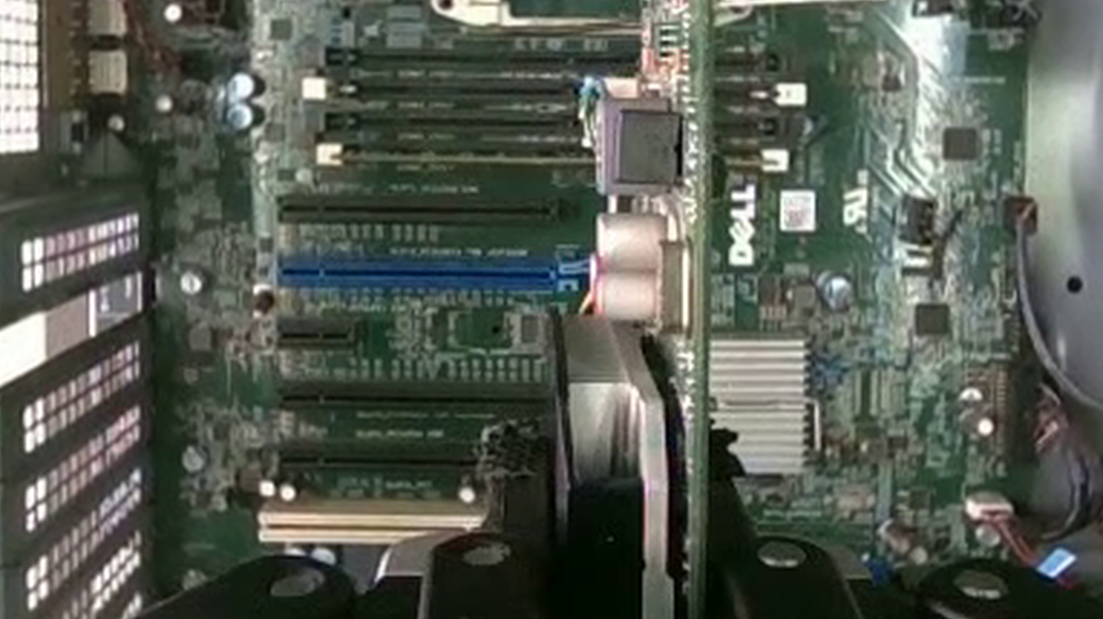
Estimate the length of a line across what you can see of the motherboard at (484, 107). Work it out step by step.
Actual size: about 29.7 cm
Edges: (107, 113), (1022, 100)
Size in pixels = sqrt((1022 - 107)^2 + (113 - 100)^2) = 915 px
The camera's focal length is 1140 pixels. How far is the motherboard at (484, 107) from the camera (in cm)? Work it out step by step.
Depth = focal length * actual size / size in pixels = 1140 * 29.7 / 915 = 37.0 cm
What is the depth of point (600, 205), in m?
0.37
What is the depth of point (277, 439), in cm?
37.2
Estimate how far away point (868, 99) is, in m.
0.37
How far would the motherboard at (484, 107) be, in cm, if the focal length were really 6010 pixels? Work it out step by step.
Depth = focal length * actual size / size in pixels = 6010 * 29.7 / 915 = 195.1 cm
